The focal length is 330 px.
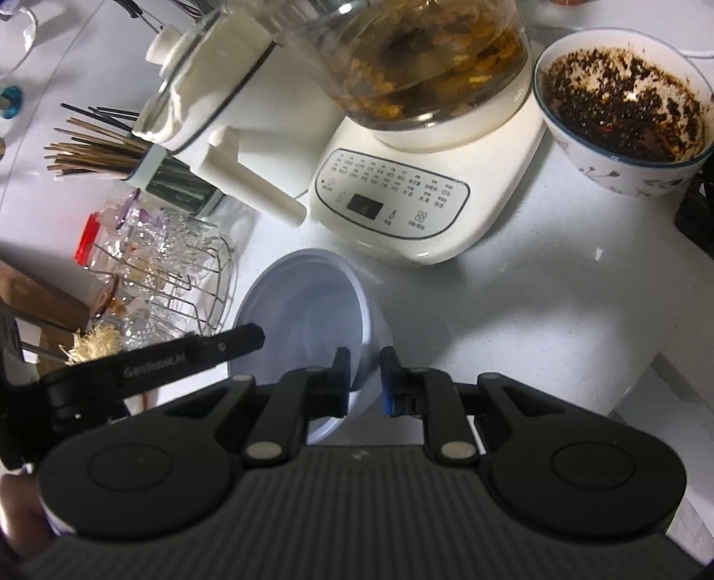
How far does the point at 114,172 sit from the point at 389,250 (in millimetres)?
393

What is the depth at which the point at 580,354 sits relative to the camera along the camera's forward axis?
0.153m

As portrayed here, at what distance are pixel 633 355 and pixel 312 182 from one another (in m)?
0.272

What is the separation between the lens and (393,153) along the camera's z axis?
0.233m

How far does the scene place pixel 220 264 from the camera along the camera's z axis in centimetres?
37.4

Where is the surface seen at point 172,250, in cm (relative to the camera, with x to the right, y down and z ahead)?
(-20.1, -2.5, 30.9)

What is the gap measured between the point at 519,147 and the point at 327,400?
0.596ft

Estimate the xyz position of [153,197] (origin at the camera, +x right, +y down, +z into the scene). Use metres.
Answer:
(-0.298, -0.110, 0.398)

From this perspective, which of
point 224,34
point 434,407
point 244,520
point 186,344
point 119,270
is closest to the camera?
point 244,520

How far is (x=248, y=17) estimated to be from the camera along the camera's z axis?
7.78 inches

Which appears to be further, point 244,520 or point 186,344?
point 186,344

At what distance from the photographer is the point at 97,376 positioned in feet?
0.317

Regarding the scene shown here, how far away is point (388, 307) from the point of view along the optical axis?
0.771 feet

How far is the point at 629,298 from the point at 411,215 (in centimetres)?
14.8

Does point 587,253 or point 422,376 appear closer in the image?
point 422,376

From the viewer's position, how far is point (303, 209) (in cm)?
28.7

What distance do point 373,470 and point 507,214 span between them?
7.76 inches

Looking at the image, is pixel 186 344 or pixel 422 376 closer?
pixel 422 376

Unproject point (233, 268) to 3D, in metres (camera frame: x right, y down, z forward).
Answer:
(-0.149, -0.006, 0.365)

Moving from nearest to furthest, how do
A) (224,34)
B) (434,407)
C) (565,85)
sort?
(434,407) → (565,85) → (224,34)

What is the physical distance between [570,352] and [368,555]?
0.171 m

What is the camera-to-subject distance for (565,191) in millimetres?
186

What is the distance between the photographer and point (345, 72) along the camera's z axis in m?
0.170
